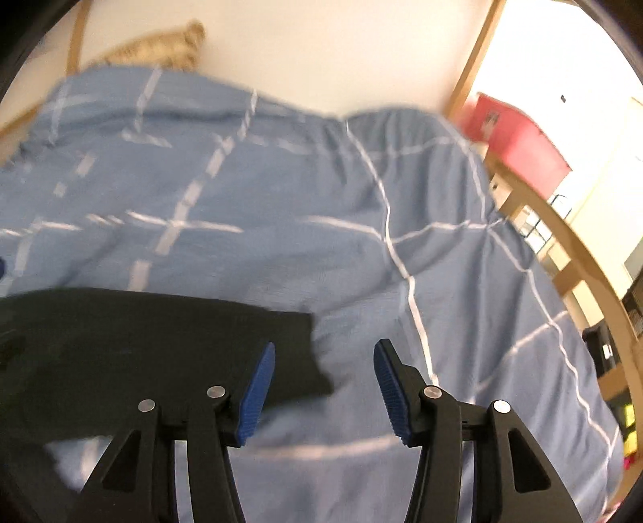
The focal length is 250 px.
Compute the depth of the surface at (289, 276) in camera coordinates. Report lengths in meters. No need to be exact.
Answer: 0.28 m.
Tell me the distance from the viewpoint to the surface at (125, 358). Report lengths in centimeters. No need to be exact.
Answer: 16 cm.
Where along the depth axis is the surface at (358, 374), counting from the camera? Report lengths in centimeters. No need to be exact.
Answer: 22 cm.
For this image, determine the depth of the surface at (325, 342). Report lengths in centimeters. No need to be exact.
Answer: 24 cm.
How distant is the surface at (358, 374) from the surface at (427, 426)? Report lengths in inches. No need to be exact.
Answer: 7 in.
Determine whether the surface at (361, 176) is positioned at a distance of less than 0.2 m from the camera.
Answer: No.
